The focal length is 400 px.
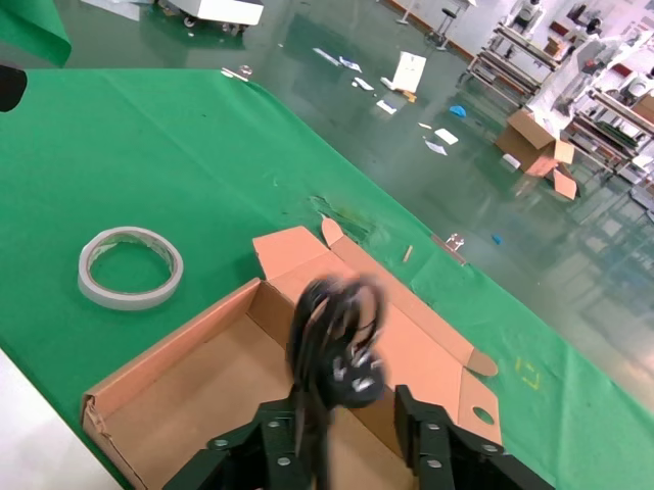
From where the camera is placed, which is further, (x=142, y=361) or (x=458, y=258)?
(x=458, y=258)

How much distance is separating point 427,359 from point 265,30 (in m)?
3.575

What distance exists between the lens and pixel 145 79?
2.069ft

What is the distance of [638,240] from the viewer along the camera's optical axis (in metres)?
4.419

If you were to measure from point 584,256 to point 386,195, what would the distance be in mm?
3311

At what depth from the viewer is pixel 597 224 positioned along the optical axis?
408.7 centimetres

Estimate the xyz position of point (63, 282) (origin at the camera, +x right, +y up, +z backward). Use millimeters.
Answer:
(-233, -30, -348)

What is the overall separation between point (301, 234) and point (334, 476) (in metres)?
0.276

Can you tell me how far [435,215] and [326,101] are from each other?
1.193 metres

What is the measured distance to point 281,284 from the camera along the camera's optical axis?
0.400 metres

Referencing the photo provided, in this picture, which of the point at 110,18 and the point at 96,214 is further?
the point at 110,18

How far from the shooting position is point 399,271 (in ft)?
1.922

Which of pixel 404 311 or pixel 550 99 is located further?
pixel 550 99

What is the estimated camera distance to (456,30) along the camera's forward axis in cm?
622.8

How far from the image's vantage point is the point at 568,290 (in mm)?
2763

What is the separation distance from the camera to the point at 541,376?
56.7 cm

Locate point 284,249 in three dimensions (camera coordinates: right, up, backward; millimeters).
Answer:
(-50, -2, -454)

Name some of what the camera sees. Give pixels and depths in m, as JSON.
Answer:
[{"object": "holed-lid box", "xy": [185, 383], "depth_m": 0.330}]
